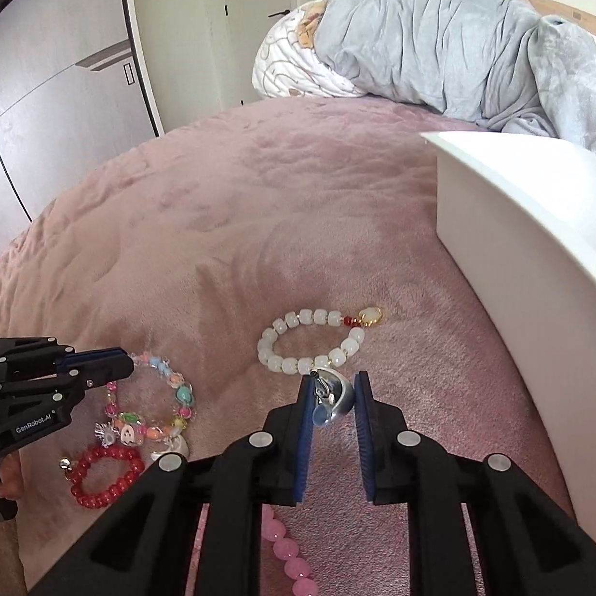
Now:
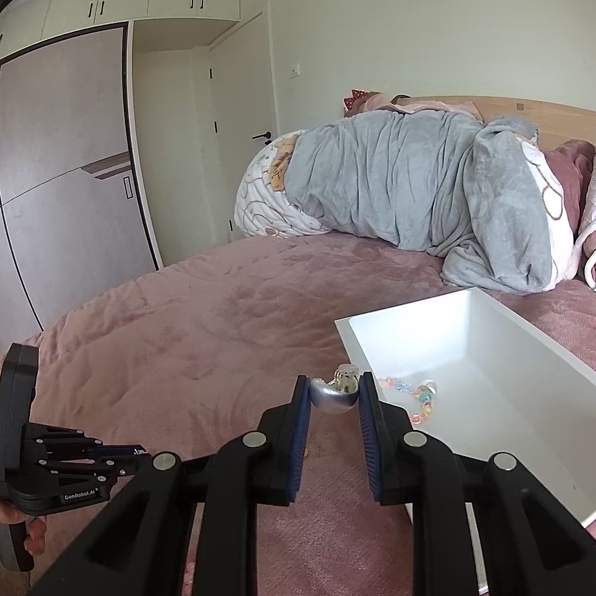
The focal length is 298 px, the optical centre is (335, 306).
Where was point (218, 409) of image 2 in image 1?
[238, 261]
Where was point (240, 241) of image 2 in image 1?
[259, 102]
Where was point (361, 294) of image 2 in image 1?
[412, 147]
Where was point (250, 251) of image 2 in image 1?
[271, 109]
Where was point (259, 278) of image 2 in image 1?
[285, 129]
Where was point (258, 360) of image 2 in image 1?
[291, 203]
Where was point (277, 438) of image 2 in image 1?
on the gripper
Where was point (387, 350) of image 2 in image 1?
hidden
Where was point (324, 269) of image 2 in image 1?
[363, 123]
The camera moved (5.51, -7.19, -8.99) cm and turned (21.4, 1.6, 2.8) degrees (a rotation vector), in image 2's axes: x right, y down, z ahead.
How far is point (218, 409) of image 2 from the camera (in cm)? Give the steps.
Match in image 1: (238, 261)
Lens distortion: too large to triangulate
Estimated depth ~ 34.7 cm
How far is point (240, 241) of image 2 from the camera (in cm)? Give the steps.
Match in image 1: (259, 102)
Lens distortion: too large to triangulate
Estimated depth ~ 92.2 cm
